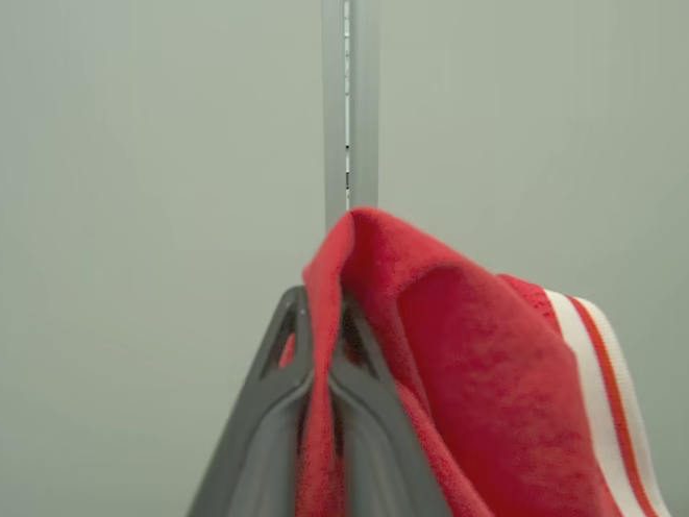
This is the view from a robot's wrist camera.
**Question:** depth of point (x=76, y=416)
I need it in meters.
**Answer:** 0.478 m

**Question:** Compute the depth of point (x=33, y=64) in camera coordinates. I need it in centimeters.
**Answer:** 41.4 cm

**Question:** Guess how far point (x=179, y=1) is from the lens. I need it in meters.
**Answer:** 0.447 m

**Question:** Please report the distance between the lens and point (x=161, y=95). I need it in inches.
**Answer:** 17.9 in

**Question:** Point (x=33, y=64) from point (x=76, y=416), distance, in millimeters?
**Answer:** 331 mm

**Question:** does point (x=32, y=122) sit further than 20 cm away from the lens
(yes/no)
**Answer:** Yes

